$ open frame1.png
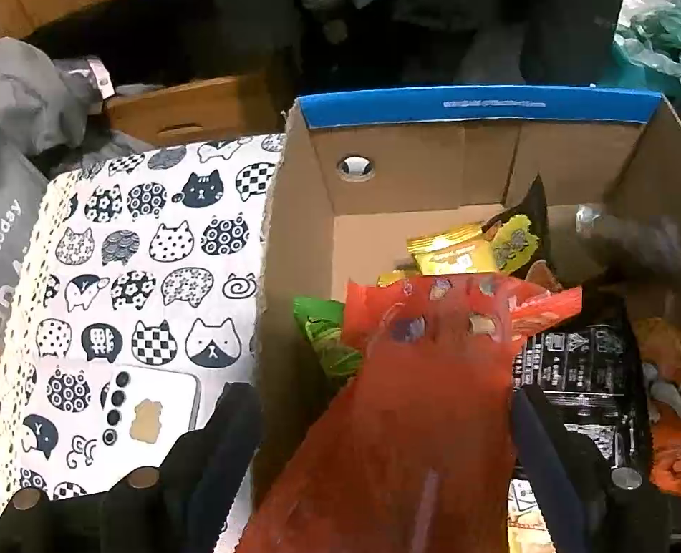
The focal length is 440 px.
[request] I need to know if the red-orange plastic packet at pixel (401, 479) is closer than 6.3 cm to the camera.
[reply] No
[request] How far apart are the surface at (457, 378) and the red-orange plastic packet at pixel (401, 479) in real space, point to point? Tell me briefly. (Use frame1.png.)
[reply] Just about 3.4 cm.
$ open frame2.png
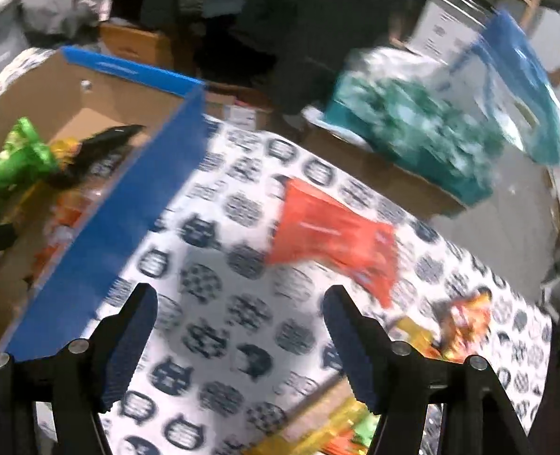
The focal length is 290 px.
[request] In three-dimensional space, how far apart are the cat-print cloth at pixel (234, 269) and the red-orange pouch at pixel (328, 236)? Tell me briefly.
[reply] Somewhere around 9.4 cm.
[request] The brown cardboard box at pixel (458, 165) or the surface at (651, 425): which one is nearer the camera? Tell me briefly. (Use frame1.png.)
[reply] Going with the surface at (651, 425).
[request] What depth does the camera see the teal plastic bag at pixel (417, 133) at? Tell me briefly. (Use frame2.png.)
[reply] 36.5 cm or so.
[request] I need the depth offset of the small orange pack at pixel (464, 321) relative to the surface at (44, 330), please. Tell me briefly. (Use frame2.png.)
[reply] By about 11.2 cm.
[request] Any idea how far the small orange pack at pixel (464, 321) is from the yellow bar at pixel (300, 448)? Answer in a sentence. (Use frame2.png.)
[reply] My estimate is 21.2 cm.
